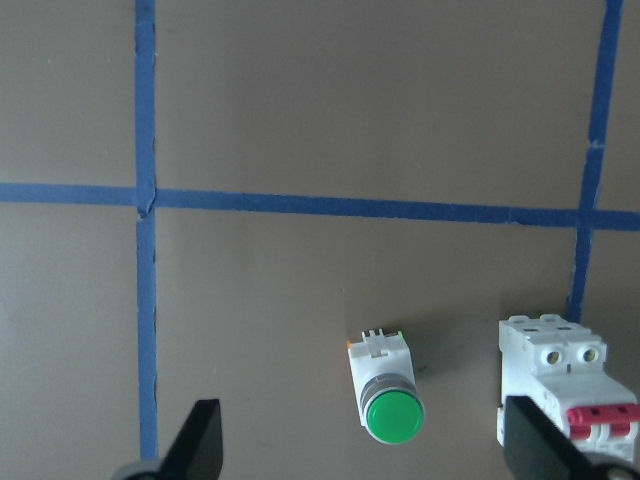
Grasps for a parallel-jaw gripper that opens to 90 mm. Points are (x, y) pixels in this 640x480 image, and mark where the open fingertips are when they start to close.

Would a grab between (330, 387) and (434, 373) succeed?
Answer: Yes

